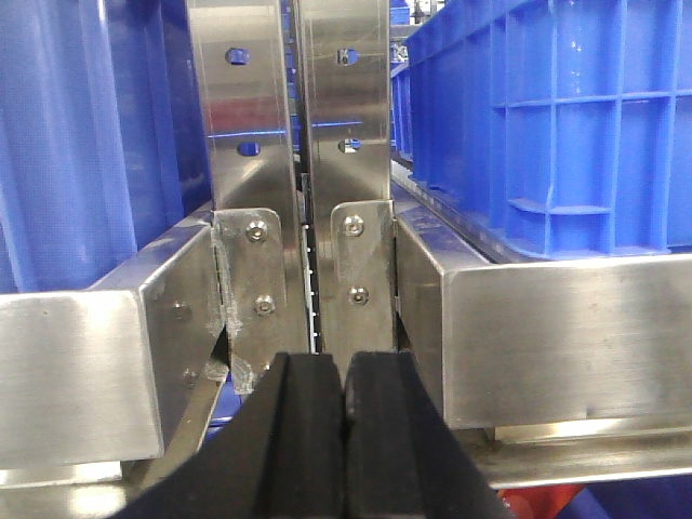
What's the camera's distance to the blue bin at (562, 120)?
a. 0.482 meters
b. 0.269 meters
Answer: b
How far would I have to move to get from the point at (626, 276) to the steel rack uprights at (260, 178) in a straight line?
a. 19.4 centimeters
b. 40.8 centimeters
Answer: a
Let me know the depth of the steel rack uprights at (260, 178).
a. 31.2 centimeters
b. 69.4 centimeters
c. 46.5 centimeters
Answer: a
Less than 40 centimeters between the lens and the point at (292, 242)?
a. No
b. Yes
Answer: b
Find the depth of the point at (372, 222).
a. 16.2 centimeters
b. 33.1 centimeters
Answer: b
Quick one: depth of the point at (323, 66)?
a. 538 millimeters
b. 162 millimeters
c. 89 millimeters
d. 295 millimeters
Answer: d
